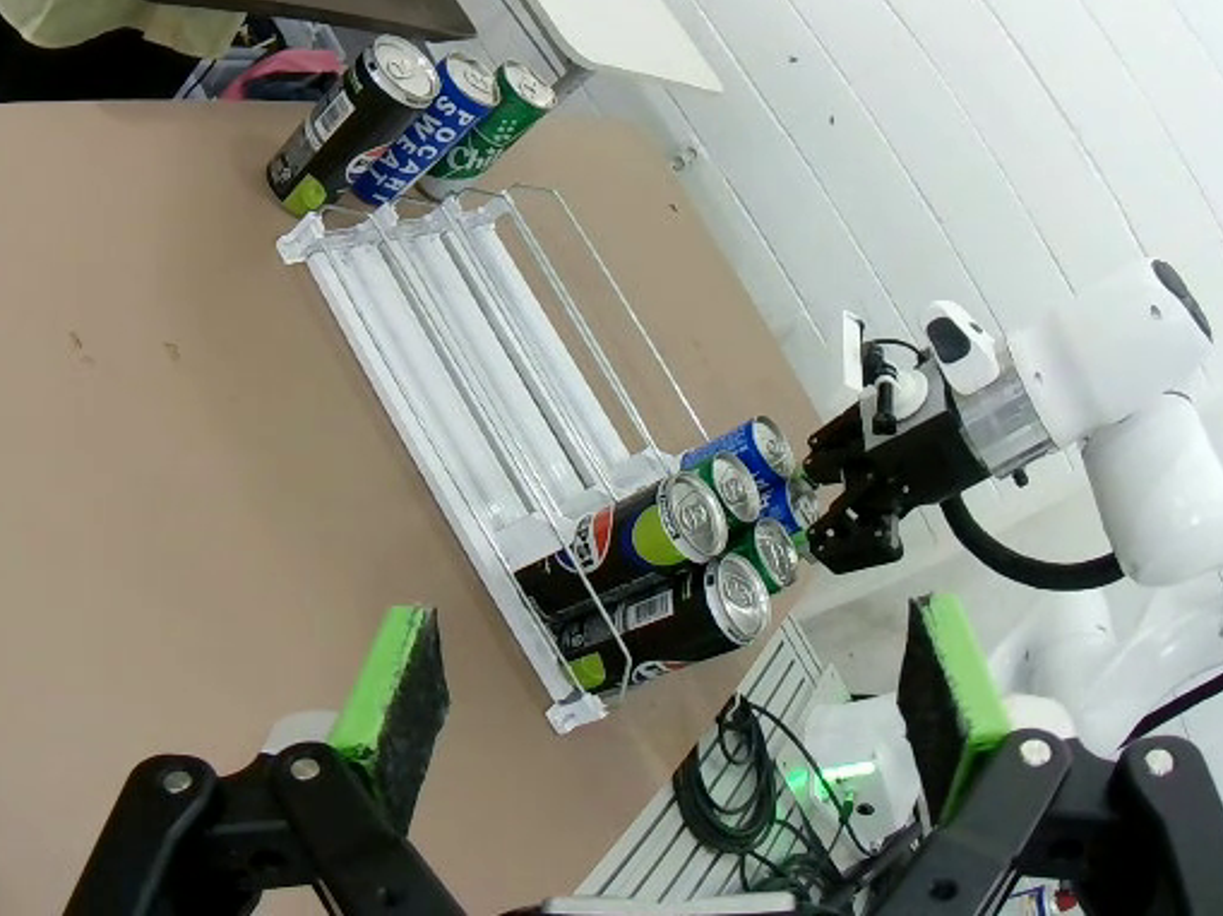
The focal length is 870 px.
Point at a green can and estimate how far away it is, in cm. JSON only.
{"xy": [527, 97], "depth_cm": 64.7}
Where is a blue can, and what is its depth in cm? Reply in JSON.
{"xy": [467, 85], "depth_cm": 59.1}
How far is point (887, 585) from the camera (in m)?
2.019
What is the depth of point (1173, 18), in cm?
140.6
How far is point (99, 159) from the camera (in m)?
0.491
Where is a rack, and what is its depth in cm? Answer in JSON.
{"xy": [445, 292], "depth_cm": 66.4}
